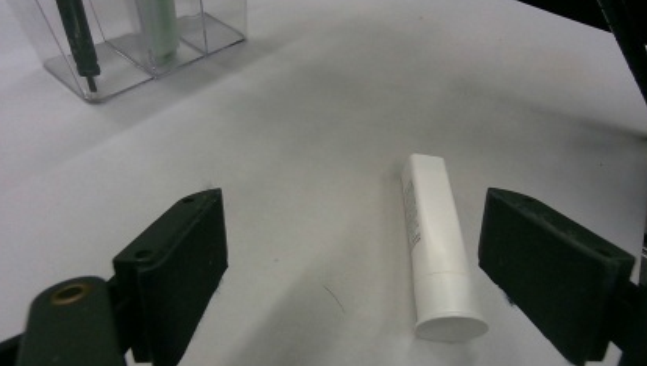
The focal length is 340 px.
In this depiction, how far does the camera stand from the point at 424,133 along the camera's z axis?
0.735ft

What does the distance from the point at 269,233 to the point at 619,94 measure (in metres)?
0.34

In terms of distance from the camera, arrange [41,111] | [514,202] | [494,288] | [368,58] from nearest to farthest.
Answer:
[514,202], [494,288], [41,111], [368,58]

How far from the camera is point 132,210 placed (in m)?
0.16

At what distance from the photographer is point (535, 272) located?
78 mm

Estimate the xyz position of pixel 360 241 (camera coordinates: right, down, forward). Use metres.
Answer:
(0.018, 0.028, 0.164)

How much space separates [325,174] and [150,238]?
126mm

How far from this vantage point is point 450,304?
0.12 m

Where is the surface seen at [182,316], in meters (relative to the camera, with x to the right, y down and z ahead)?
(-0.029, 0.028, 0.071)

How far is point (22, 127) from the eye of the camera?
18.0 cm

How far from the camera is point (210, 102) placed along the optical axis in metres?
0.21

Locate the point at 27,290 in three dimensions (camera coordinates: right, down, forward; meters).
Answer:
(-0.112, 0.041, 0.129)

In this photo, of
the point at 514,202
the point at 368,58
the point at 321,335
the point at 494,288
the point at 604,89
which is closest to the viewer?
the point at 514,202

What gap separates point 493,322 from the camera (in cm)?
14.6

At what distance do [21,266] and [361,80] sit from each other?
0.22 metres

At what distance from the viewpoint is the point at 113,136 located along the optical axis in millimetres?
185

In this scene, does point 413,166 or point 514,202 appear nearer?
point 514,202

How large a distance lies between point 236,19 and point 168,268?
0.23 metres

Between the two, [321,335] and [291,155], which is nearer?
[321,335]

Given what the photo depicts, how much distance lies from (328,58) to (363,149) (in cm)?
10.2

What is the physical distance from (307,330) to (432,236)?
65 mm

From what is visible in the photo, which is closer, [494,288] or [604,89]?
[494,288]

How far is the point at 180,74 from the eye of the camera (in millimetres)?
229
